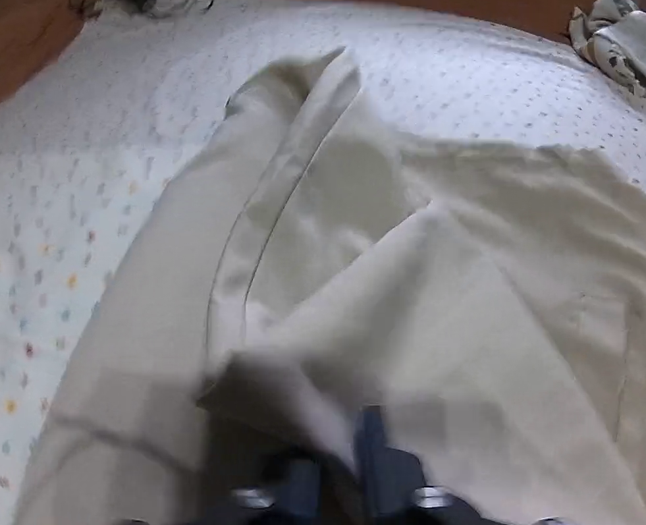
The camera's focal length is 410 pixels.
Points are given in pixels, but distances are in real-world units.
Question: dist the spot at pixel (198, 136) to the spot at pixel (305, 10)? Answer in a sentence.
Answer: distance from the spot at pixel (198, 136) to the spot at pixel (305, 10) is roughly 39.2 centimeters

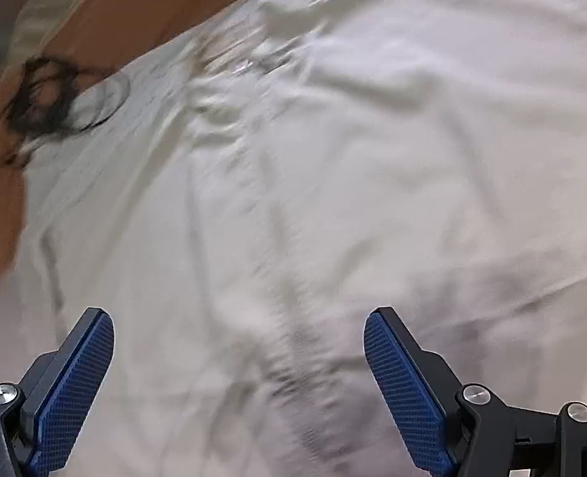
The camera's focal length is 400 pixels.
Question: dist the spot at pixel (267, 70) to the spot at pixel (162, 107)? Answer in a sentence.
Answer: distance from the spot at pixel (267, 70) to the spot at pixel (162, 107) is roughly 14.5 centimeters

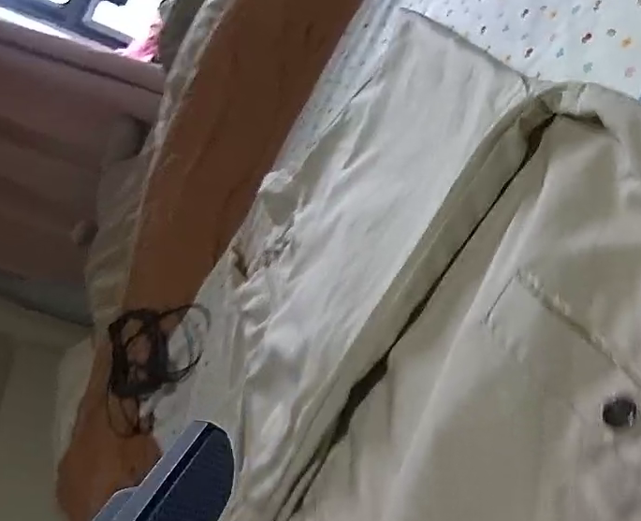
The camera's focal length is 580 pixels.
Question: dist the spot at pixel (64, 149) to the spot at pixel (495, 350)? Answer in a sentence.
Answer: distance from the spot at pixel (64, 149) to the spot at pixel (495, 350) is roughly 173.7 centimeters

